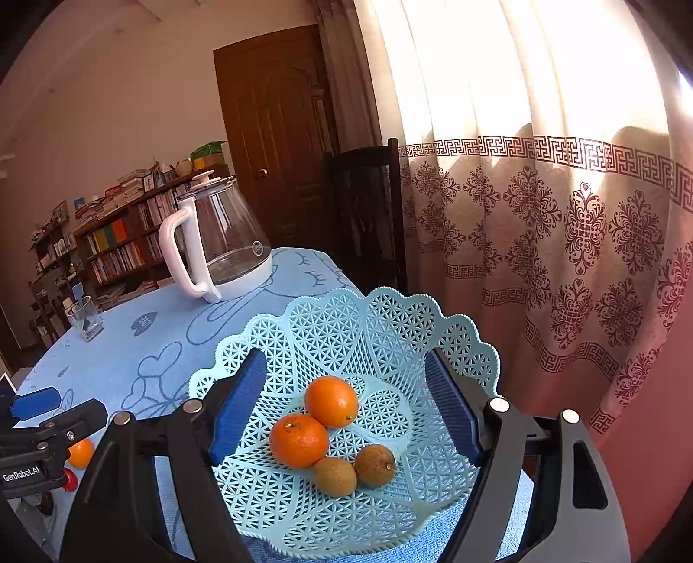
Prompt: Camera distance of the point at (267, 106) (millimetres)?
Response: 1584

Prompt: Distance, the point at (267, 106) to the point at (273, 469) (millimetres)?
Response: 2090

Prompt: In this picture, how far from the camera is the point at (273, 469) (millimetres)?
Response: 147

